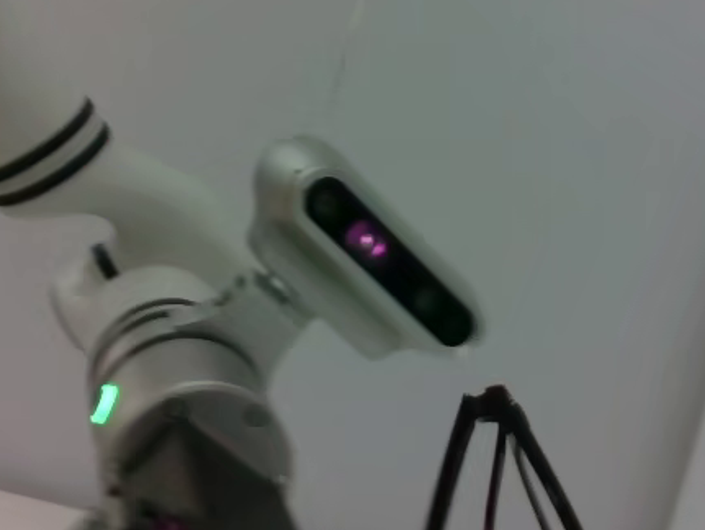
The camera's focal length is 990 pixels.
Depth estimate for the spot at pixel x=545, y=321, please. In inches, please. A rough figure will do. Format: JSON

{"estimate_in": 31}

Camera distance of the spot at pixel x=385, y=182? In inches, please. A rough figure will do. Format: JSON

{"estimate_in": 29}

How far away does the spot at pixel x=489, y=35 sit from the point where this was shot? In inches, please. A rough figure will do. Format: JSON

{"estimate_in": 29}

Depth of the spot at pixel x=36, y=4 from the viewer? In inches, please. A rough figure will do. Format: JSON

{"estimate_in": 27}

